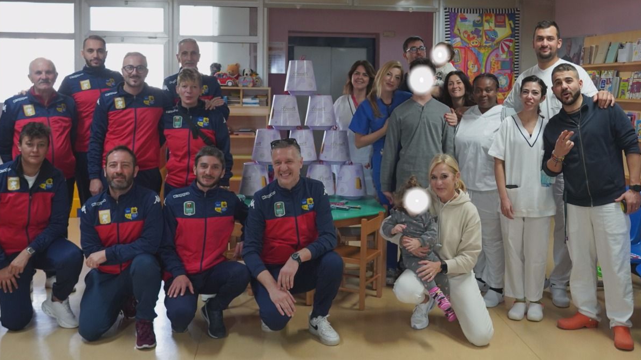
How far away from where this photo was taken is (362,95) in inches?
189

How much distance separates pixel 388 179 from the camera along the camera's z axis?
4.25 metres

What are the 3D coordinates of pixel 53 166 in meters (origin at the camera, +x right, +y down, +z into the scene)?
(-1.67, -0.08, 3.89)

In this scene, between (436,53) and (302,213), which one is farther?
(436,53)

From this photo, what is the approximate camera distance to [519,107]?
163 inches

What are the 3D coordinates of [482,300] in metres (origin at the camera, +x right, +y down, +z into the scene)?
(0.95, 0.70, 3.64)

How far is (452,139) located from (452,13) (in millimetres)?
5481

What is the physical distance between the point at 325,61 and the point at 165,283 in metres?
7.04

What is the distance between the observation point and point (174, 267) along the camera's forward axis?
11.7 feet

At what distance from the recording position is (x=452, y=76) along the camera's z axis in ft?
14.2

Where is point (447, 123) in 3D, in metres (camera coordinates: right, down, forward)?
(0.85, -0.38, 4.17)

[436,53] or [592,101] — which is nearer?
[592,101]

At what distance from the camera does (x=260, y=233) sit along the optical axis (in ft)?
12.0

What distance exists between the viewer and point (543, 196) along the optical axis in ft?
12.5

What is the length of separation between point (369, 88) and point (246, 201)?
129cm

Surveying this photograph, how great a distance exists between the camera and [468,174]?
4200mm

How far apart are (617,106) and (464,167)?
40.2 inches

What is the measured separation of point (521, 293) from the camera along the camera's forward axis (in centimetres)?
404

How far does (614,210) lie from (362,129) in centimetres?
173

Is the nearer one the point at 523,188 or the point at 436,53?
the point at 523,188

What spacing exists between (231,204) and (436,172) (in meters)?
1.24
